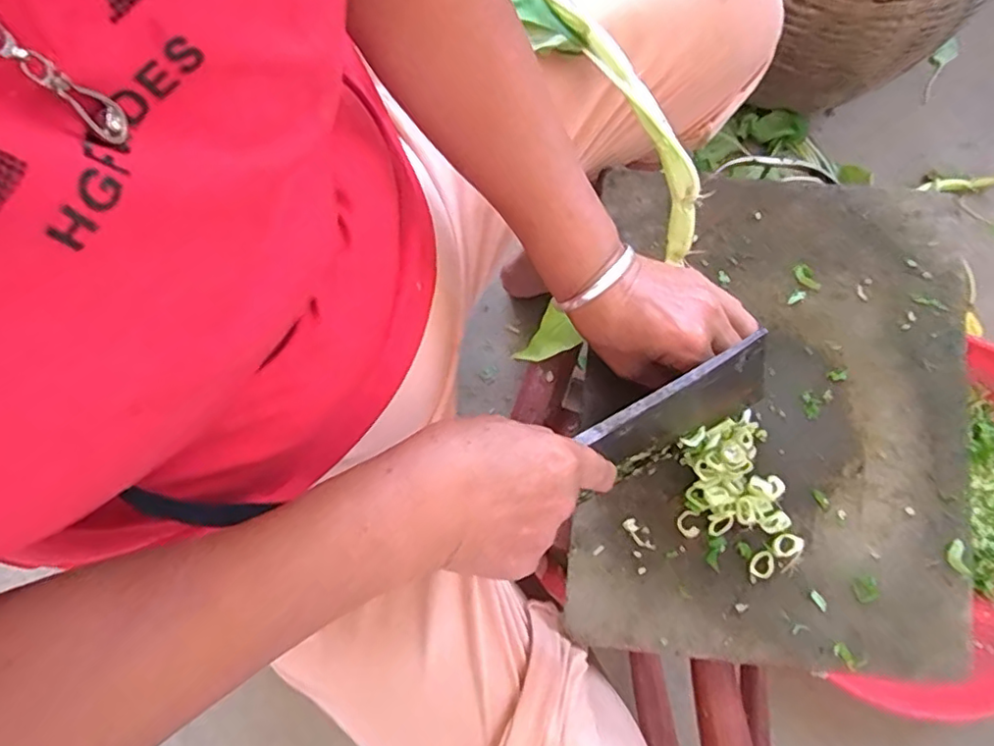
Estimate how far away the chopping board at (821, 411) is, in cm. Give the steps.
Edge pixels: (766, 180), (766, 666)
Actual span ≈ 35.7 cm
Span in the image = 666 - 180 = 486 px
Focal length ≈ 610 px
Depth = focal length * actual span / span in the image = 610 * 35.7 / 486 = 44.8 cm
